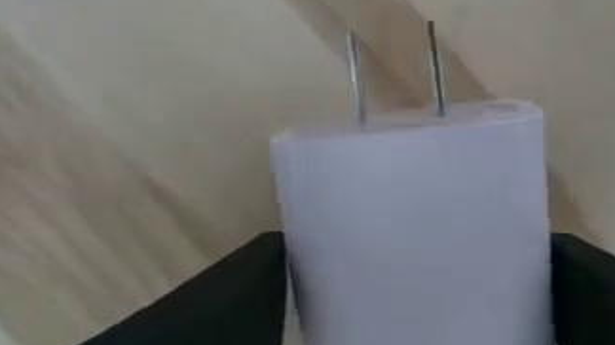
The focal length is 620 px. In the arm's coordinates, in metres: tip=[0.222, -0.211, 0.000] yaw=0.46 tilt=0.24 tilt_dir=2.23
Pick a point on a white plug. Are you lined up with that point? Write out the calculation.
White plug: at (414, 249)
Spot straight below the gripper: (421, 262)
Error right in the image ≈ -0.001 m
Error up in the image ≈ 0.008 m
Image right, in the arm's axes = (cos(yaw), sin(yaw)) = (cos(0.46), sin(0.46)) = (0.896, 0.444)
Image up, in the arm's axes = (-sin(yaw), cos(yaw)) = (-0.444, 0.896)
Move = error right × image right + error up × image up = -0.001 × (0.896, 0.444) + 0.008 × (-0.444, 0.896) = (-0.004, 0.007) m
Target = tip + move = (0.222, -0.211) + (-0.004, 0.007) = (0.218, -0.204) m
Distance to move = √((-0.004)² + 0.007²) = 0.008 m
Lined up (within 0.02 m)? 0.008 < 0.02, so yes
